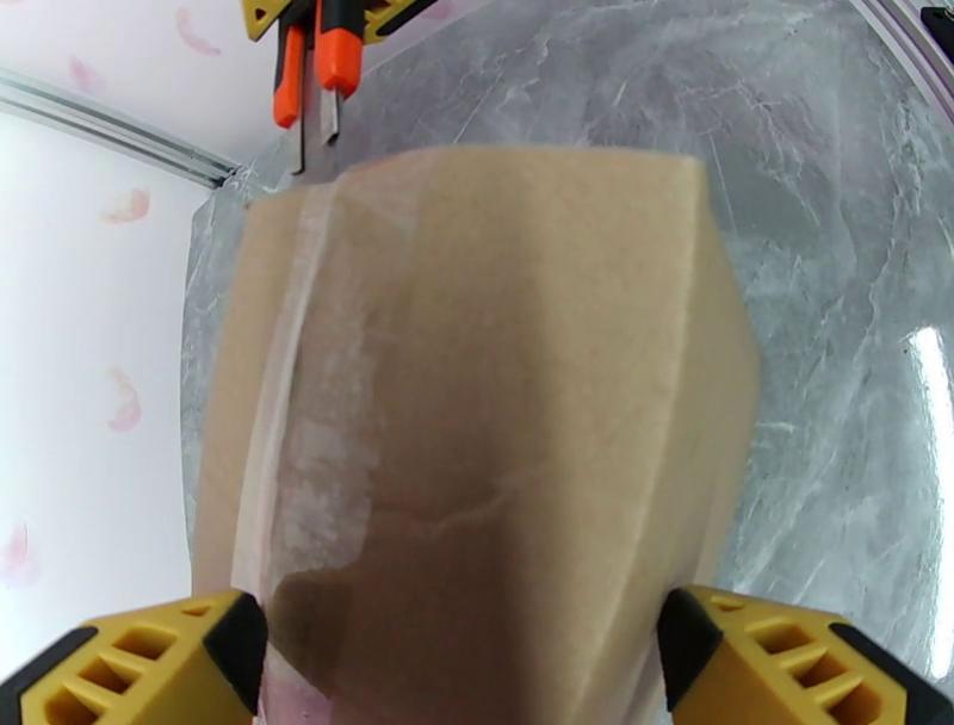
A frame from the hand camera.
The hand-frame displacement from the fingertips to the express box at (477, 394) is 1 mm left, 45 mm up and 11 mm forward.
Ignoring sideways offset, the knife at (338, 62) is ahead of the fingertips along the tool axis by 79 mm.
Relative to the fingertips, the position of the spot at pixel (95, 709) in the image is lower.
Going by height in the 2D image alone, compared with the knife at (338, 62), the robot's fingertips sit lower.
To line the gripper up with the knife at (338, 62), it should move 36 mm left and 106 mm up.
